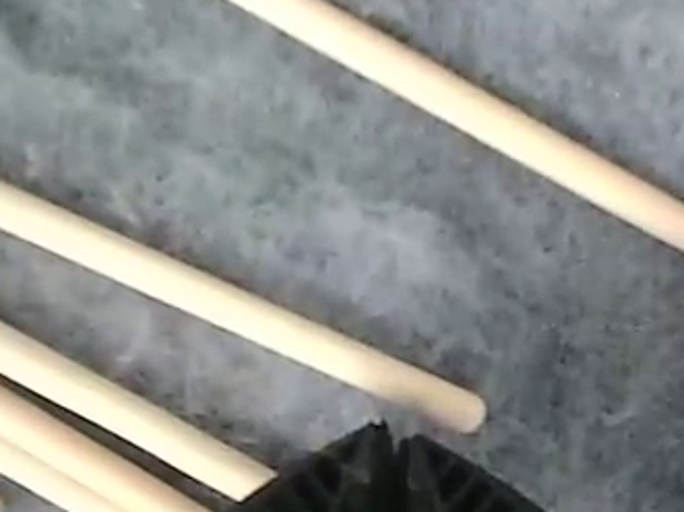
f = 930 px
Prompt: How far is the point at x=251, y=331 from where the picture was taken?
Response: 0.135 meters

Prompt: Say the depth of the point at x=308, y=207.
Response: 0.133 meters

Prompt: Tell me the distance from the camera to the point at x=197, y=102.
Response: 0.133 meters

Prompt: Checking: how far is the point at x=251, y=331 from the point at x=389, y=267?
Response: 0.022 meters

